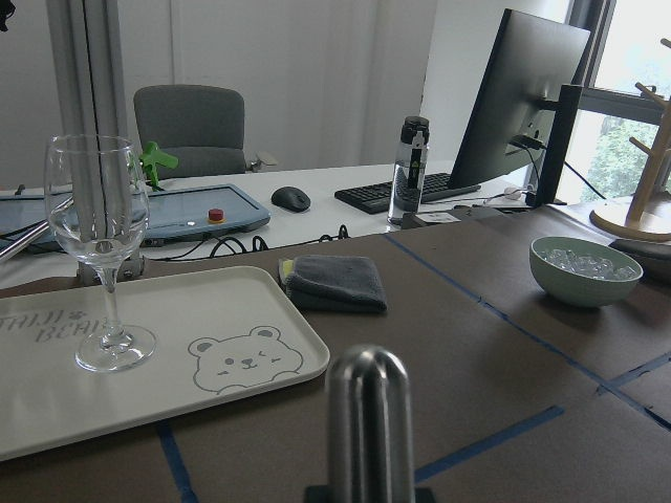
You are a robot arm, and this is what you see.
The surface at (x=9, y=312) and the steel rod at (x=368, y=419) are 51.1 cm apart.
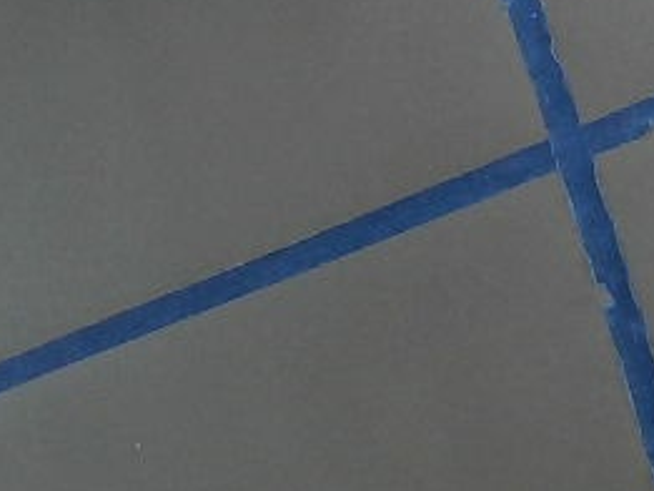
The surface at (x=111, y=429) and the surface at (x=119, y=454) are 0.8 cm apart.
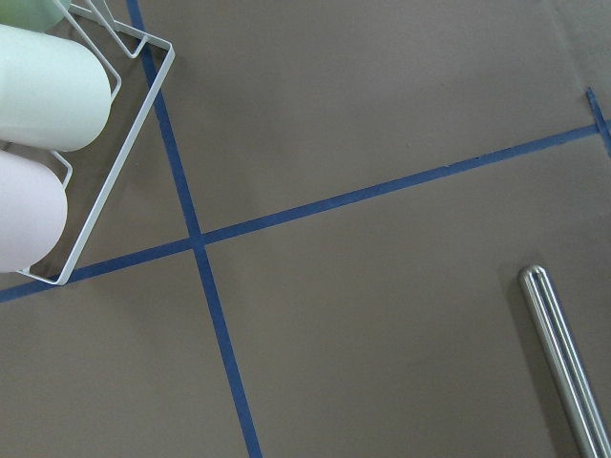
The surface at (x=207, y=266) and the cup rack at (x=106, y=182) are 10.9 cm apart.
